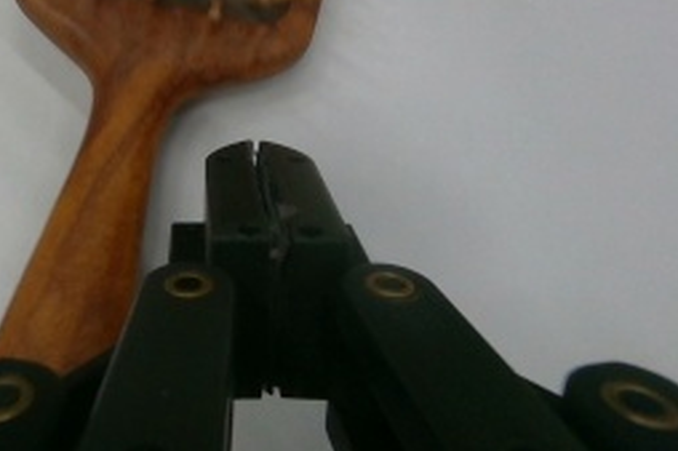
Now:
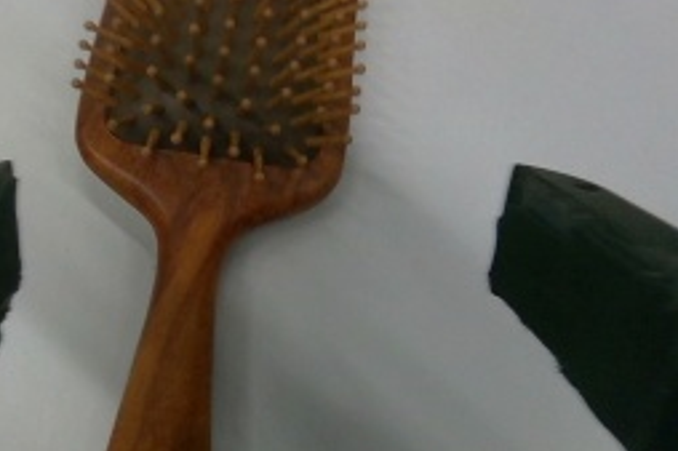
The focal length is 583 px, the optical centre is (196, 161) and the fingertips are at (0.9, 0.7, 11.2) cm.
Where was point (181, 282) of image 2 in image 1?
[114, 131]
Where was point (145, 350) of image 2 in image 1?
[64, 202]
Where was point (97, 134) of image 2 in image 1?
out of view
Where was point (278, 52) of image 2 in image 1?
out of view
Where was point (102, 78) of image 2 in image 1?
out of view
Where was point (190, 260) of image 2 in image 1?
[128, 109]
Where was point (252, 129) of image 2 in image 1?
out of view
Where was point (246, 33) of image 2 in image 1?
out of view
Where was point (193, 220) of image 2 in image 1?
[136, 68]
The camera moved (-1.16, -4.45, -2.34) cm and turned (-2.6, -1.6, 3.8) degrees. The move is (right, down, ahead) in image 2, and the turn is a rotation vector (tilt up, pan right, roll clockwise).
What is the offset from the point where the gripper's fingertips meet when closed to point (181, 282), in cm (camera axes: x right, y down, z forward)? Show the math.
Same point in image 1: (114, 131)
Lens distortion: small
Without the rotation = (114, 131) rotated by (2.6, 1.6, -3.8) degrees = (128, 110)
Parallax in y = 110 − 282 = -172 px
Pixels from centre = 110 − 161 = -51 px
Depth = (focal length × move down − pixels from centre × move ahead) ÷ parallax = (583 × (-4.45) − (-51) × (-2.34)) ÷ (-172) = (-2594.35 − 119.34) ÷ (-172) = -2713.69 ÷ (-172) = 15.8 cm
Right of the camera = (x − centre x) × depth ÷ focal length = (181 − 196) × 15.8 ÷ 583 = -0.4 cm
Down from the camera = (y − centre y) × depth ÷ focal length = (282 − 161) × 15.8 ÷ 583 = 3.3 cm
From the fingertips = (right, down, depth) − fingertips = (-0.4, 3.3, 15.8) − (0.9, 0.7, 11.2) = (-1.3, 2.6, 4.6) cm
If I closed now, would that point be between the fingertips? no
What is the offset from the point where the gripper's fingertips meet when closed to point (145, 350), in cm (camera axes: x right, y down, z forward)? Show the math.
Same point in image 1: (64, 202)
Lens distortion: small
Without the rotation = (64, 202) rotated by (2.6, 1.6, -3.8) degrees = (83, 183)
Parallax in y = 183 − 350 = -167 px
Pixels from centre = 183 − 161 = 22 px
Depth = (focal length × move down − pixels from centre × move ahead) ÷ parallax = (583 × (-4.45) − 22 × (-2.34)) ÷ (-167) = (-2594.35 − (-51.48)) ÷ (-167) = -2542.87 ÷ (-167) = 15.2 cm
Right of the camera = (x − centre x) × depth ÷ focal length = (145 − 196) × 15.2 ÷ 583 = -1.3 cm
Down from the camera = (y − centre y) × depth ÷ focal length = (350 − 161) × 15.2 ÷ 583 = 4.9 cm
From the fingertips = (right, down, depth) − fingertips = (-1.3, 4.9, 15.2) − (0.9, 0.7, 11.2) = (-2.2, 4.2, 4.0) cm
If I closed now, would that point be between the fingertips? no
